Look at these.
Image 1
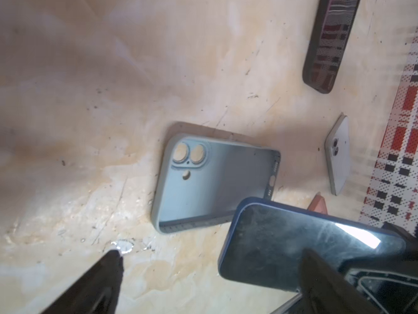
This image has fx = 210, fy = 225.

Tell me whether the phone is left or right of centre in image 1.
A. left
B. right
B. right
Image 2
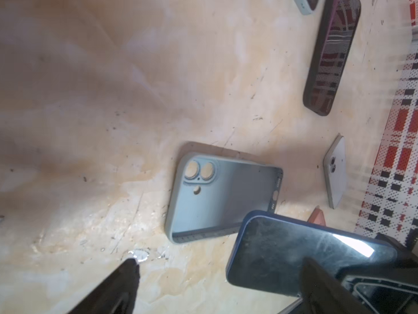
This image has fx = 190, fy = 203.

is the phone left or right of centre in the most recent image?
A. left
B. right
B. right
